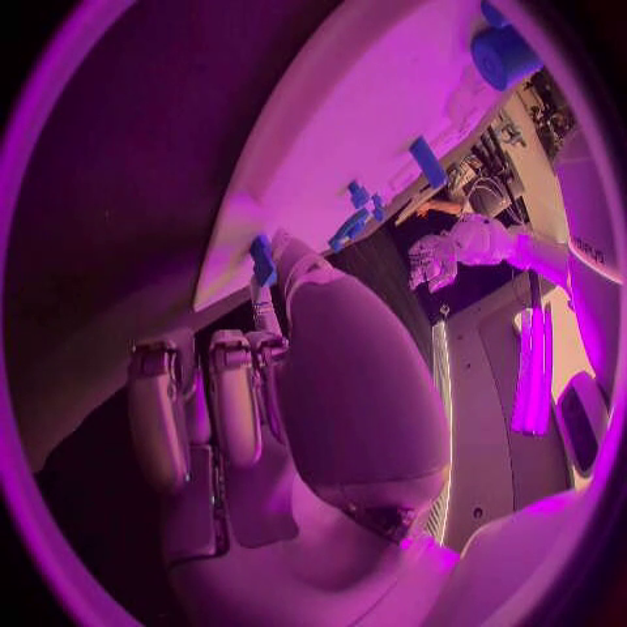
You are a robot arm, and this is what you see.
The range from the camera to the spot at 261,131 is 5.2 centimetres.
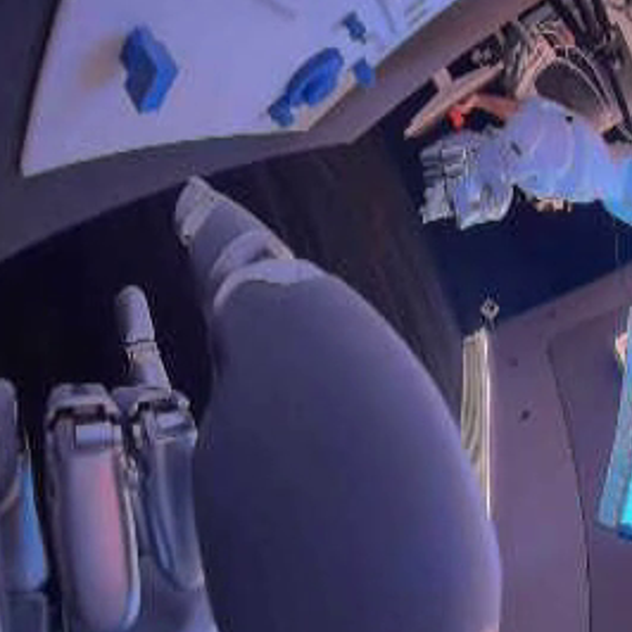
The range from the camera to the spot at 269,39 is 18.2 centimetres.
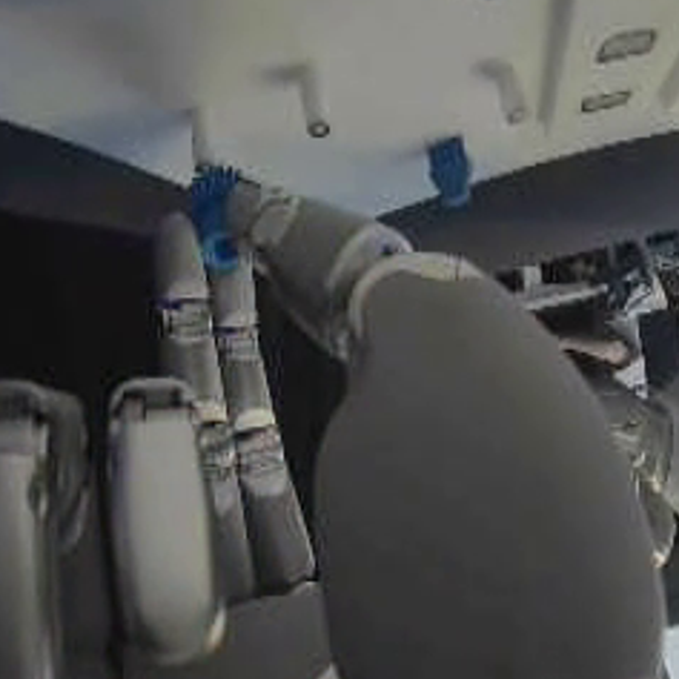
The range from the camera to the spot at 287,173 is 18.2 centimetres.
